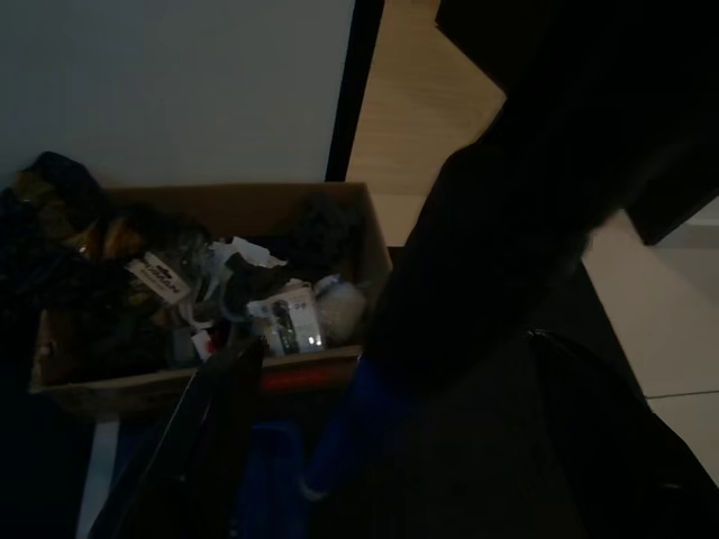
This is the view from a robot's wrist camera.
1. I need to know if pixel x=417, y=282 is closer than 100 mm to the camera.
yes
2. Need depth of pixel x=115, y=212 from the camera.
508 mm
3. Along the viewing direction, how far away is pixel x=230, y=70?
494 mm
